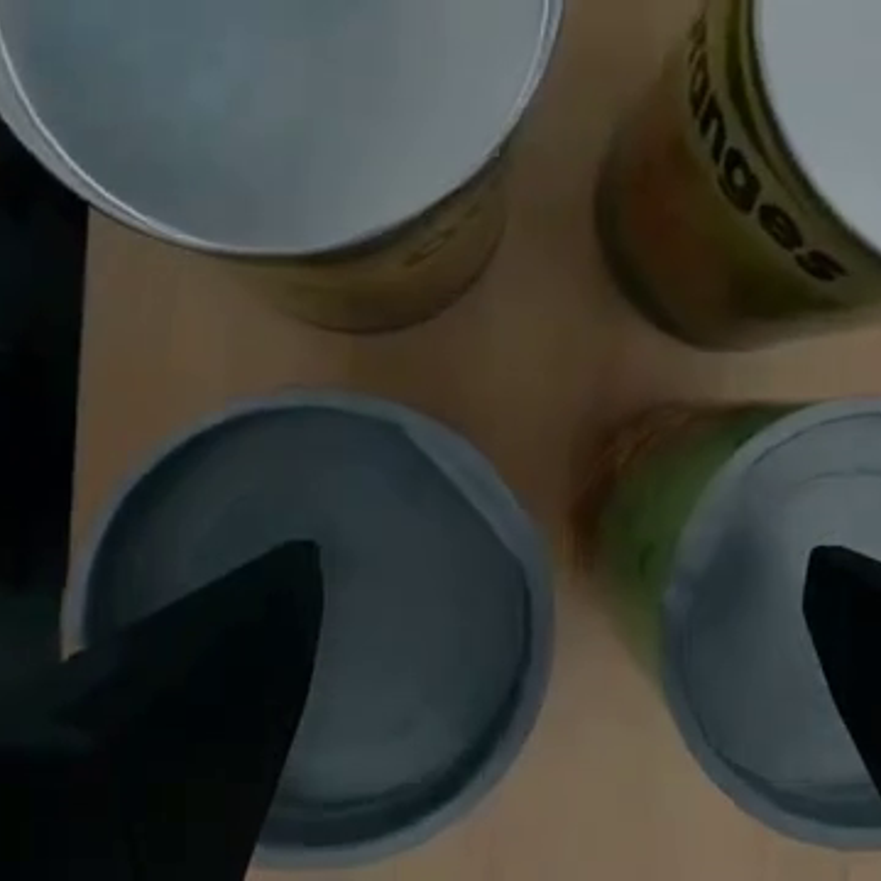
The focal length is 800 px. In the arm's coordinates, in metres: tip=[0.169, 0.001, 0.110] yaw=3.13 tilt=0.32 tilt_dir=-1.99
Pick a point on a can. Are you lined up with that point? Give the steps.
Can: pixel (735, 485)
Where the gripper would land: (502, 507)
Gap right in the image ≈ 0.022 m
Gap up in the image ≈ 0.013 m
Image right, in the arm's axes = (cos(yaw), sin(yaw)) = (cos(3.13), sin(3.13)) = (-1.000, 0.012)
Image up, in the arm's axes = (-sin(yaw), cos(yaw)) = (-0.012, -1.000)
Move = gap right × image right + gap up × image up = 0.022 × (-1.000, 0.012) + 0.013 × (-0.012, -1.000) = (-0.022, -0.013) m
Goal = tip + move = (0.169, 0.001) + (-0.022, -0.013) = (0.147, -0.012) m
Distance to move = √((-0.022)² + (-0.013)²) = 0.026 m
Lined up (within 0.02 m)? 0.026 ≥ 0.02, so no
